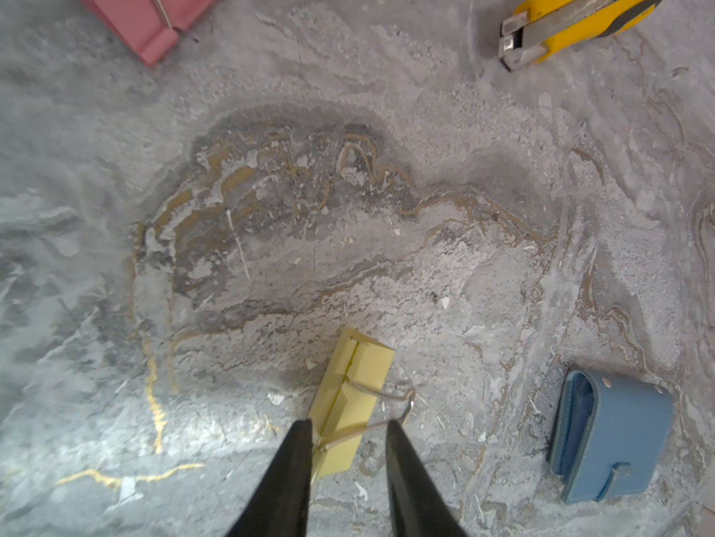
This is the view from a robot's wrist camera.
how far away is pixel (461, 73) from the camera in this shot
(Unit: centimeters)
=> 15.1 centimeters.
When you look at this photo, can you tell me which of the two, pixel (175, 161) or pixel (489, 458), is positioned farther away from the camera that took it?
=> Pixel (489, 458).
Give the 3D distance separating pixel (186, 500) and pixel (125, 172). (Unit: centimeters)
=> 11.8 centimeters.
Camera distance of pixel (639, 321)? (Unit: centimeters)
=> 24.6 centimeters.
